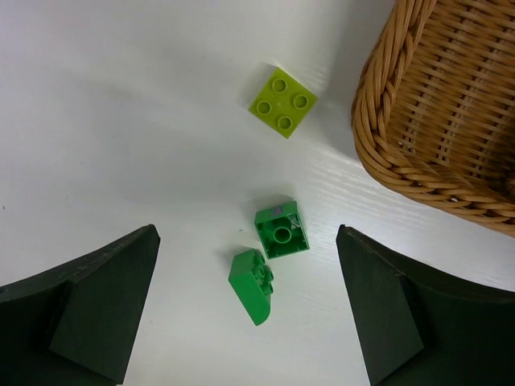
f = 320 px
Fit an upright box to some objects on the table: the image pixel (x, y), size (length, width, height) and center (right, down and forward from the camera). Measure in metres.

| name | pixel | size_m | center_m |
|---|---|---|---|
| green toy block | [249, 277] | [0.048, 0.025, 0.031] | [0.000, 0.070, 0.245] |
| green toy block | [280, 229] | [0.035, 0.032, 0.022] | [0.017, 0.025, 0.231] |

